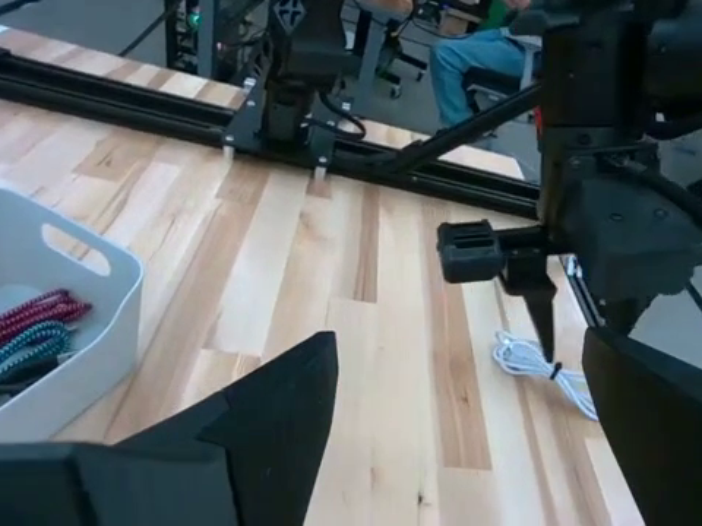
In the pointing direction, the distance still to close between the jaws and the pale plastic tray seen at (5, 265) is 0.21 m.
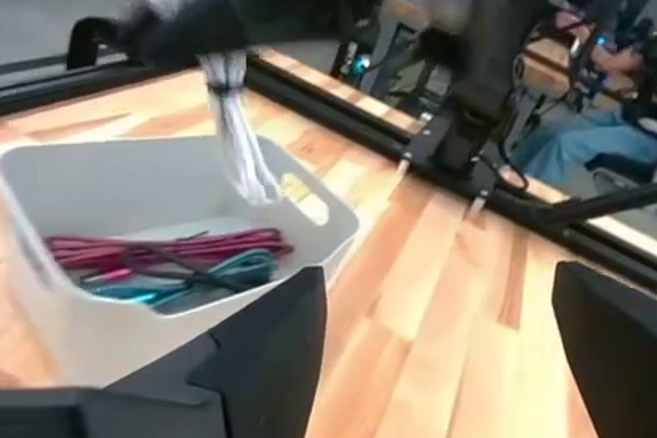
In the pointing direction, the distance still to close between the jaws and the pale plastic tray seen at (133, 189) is 0.25 m.
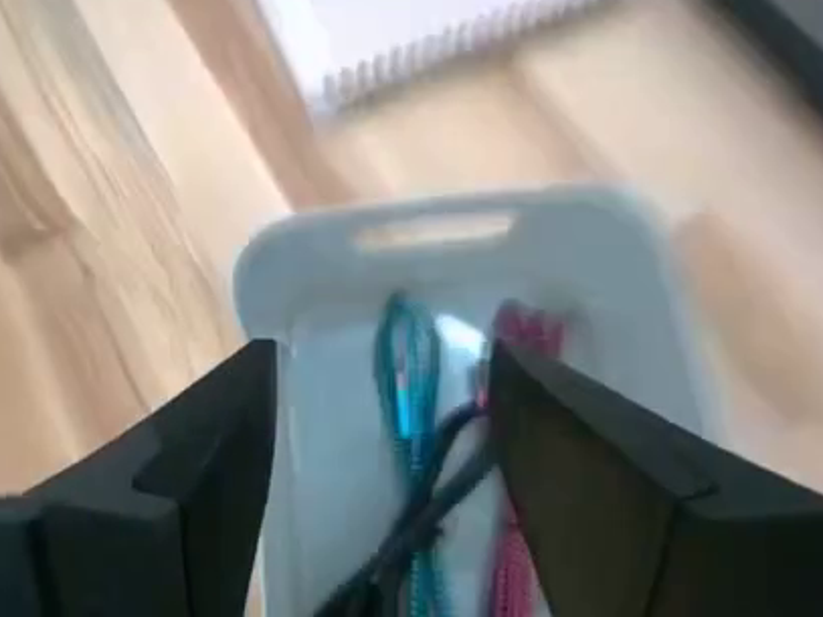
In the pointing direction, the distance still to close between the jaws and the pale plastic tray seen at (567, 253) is 0.12 m.
